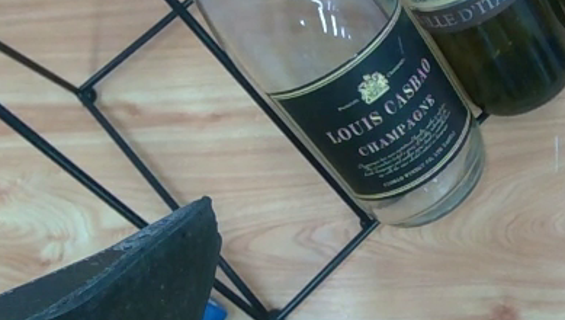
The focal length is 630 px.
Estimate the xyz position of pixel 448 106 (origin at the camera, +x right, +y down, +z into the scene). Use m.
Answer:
(0.083, -0.027, 0.306)

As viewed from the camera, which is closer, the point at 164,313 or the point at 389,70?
the point at 164,313

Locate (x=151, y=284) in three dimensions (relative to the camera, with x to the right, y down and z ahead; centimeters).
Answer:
(-2.2, 2.2, 11.6)

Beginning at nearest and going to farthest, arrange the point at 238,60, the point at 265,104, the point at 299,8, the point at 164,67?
the point at 299,8 → the point at 238,60 → the point at 265,104 → the point at 164,67

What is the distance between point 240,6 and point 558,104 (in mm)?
223

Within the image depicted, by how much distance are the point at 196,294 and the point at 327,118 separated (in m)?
0.161

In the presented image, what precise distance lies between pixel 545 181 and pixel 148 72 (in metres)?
0.269

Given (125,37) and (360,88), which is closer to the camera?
(360,88)

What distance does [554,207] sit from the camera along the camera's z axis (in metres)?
0.365

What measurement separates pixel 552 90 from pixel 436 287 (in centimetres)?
13.5

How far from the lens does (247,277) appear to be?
397 mm

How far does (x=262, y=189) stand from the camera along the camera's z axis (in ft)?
1.335

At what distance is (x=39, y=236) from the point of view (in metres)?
0.432

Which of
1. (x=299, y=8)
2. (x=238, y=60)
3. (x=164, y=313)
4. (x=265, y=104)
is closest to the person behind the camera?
(x=164, y=313)

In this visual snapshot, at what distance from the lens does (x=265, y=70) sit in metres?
0.283

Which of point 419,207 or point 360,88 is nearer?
point 360,88

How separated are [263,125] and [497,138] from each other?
0.150 m

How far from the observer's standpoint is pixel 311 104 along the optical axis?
286mm

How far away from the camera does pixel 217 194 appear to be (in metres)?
0.413

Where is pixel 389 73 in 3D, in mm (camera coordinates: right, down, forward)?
(49, -39, 282)

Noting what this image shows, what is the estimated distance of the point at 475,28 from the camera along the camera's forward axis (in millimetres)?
307

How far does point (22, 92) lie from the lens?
456mm

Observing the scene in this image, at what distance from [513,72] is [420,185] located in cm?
8.2
